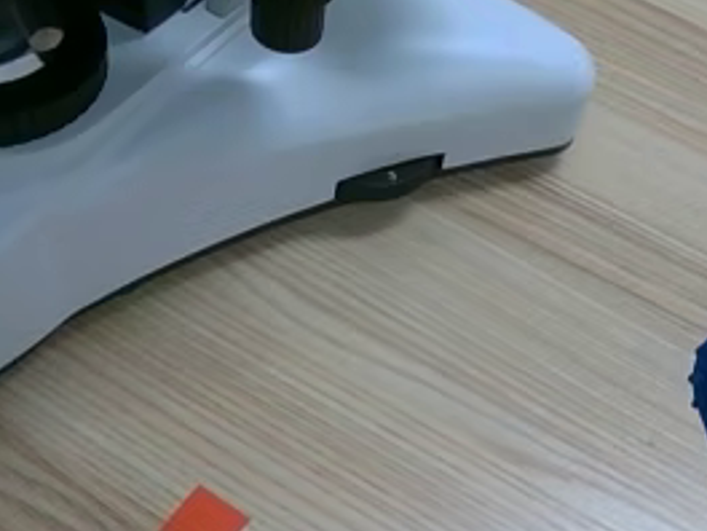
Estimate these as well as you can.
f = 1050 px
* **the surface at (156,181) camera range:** 12.4 in
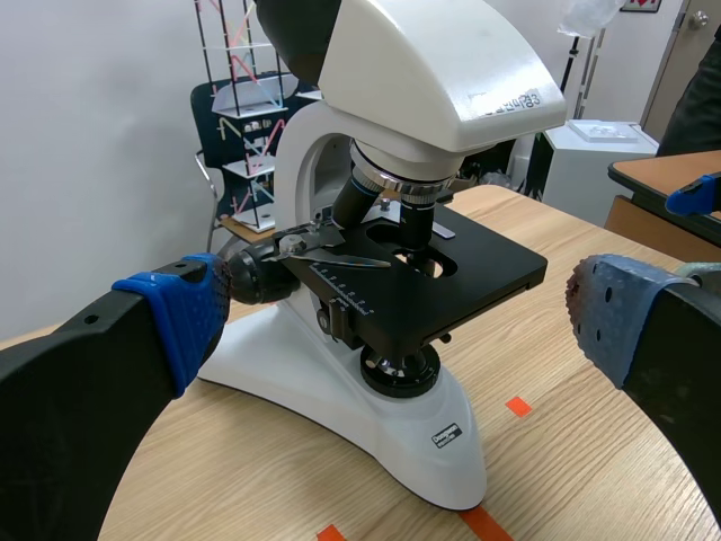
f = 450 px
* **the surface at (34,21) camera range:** 39.8 in
